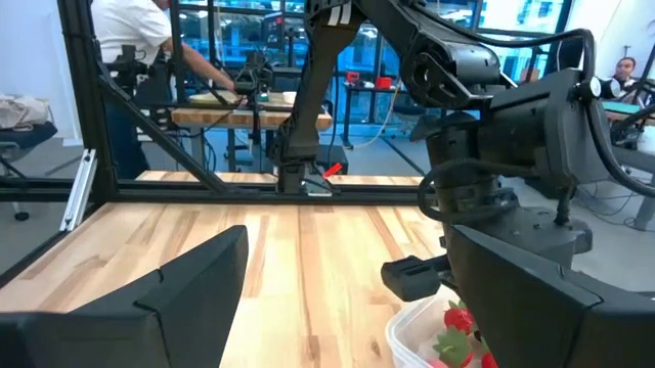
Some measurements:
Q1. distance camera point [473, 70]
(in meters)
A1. About 0.28 m.

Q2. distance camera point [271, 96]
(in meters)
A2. About 1.77 m.

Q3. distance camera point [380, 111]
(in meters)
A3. About 4.46 m.

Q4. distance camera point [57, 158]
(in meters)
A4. About 3.09 m.

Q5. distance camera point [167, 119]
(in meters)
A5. About 1.67 m.

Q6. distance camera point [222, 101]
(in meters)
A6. About 1.71 m.

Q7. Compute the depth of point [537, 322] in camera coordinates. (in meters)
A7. About 0.07 m.

